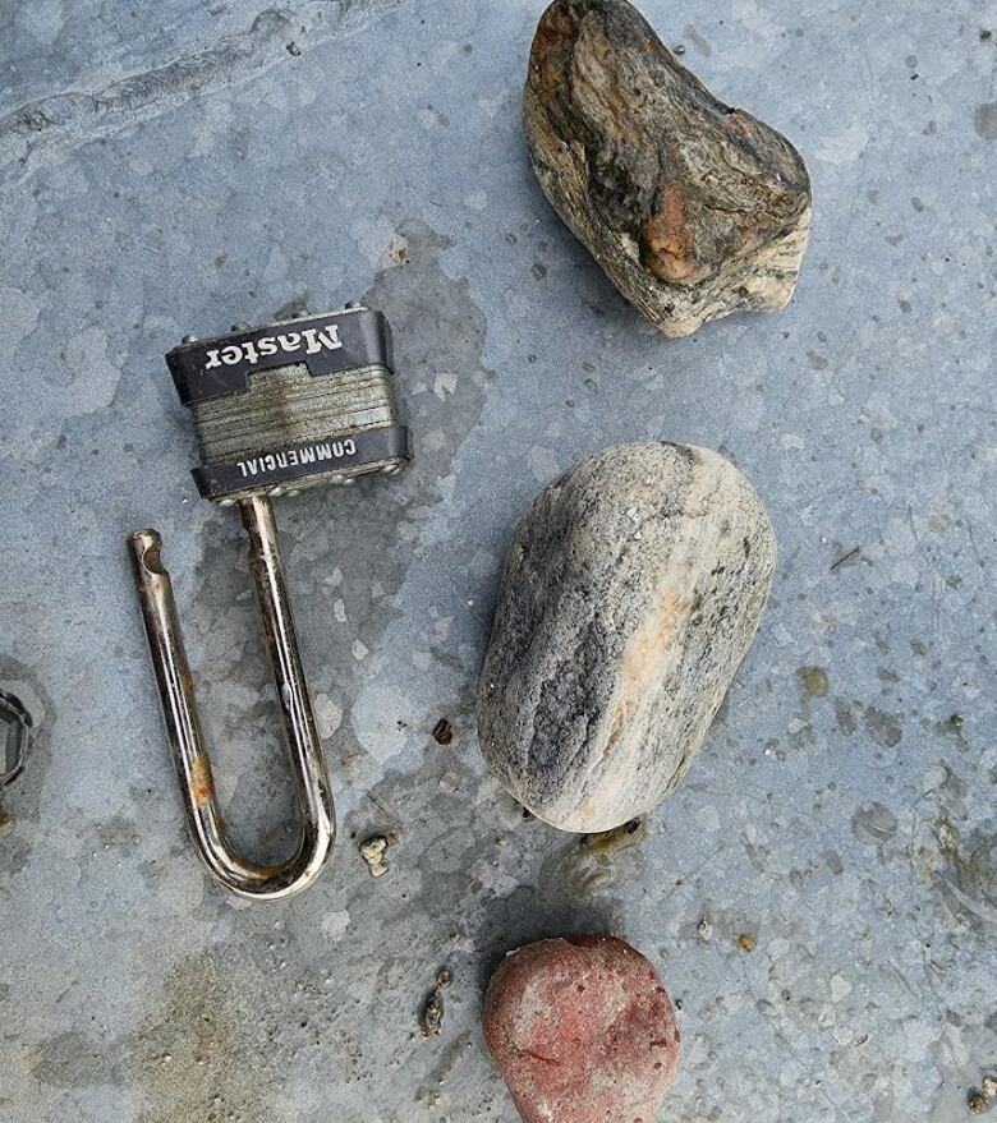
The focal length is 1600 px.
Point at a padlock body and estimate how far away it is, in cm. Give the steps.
Position in the image: (292, 405)
Opposite edges: (192, 418), (394, 387)
Apparent size = √((394 - 192)² + (418 - 387)²) = 204 px
True size ≈ 4.4 cm
Depth = focal length × true size / apparent size = 1600 × 4.4 / 204 = 34.5 cm
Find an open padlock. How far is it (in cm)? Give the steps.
Position in the image: (246, 463)
Opposite edges: (230, 887), (297, 320)
Apparent size = √((297 - 230)² + (887 - 320)²) = 571 px
True size ≈ 12.4 cm
Depth = focal length × true size / apparent size = 1600 × 12.4 / 571 = 34.7 cm
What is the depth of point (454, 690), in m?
0.375
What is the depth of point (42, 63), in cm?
37.1
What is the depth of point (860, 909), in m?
0.380
